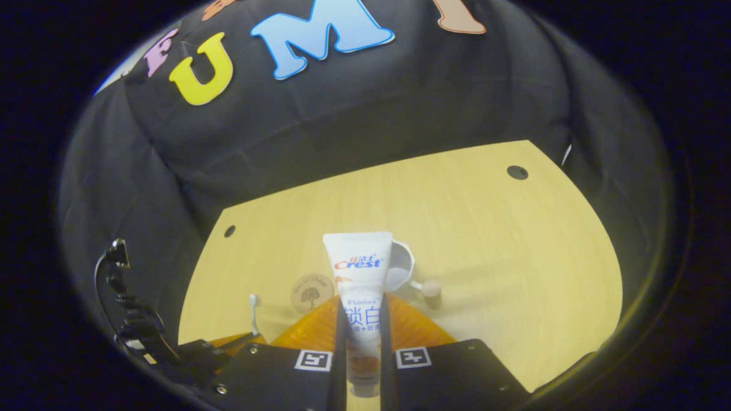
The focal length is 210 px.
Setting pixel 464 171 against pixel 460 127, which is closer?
pixel 464 171

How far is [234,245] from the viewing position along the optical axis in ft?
1.592

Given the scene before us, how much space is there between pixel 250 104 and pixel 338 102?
0.902 ft

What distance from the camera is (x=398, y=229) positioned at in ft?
1.271

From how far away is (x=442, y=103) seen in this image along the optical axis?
46.5 cm

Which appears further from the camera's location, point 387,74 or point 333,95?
point 333,95

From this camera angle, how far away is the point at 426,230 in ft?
1.206

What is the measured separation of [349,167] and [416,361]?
0.616 meters

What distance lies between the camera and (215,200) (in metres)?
0.730

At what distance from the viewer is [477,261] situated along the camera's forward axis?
289mm

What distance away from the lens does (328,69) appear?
40.8cm

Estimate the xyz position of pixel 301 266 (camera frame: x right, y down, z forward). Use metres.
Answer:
(-0.131, 0.141, 0.381)

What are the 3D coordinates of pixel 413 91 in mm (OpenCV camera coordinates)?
(127, -344, 447)

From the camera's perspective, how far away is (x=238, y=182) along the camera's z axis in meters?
0.672

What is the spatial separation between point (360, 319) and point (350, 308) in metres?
0.012

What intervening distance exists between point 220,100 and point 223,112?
0.167ft

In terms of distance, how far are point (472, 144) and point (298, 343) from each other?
67.4 centimetres

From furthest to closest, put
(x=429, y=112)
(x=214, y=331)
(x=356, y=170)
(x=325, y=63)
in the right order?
(x=356, y=170), (x=429, y=112), (x=325, y=63), (x=214, y=331)

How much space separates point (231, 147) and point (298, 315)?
2.065 feet

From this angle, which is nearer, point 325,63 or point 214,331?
point 214,331

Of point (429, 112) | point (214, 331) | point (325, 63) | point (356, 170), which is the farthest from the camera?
point (356, 170)

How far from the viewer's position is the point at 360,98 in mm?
471

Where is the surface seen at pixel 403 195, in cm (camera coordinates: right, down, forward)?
(8.6, -2.6, 45.3)
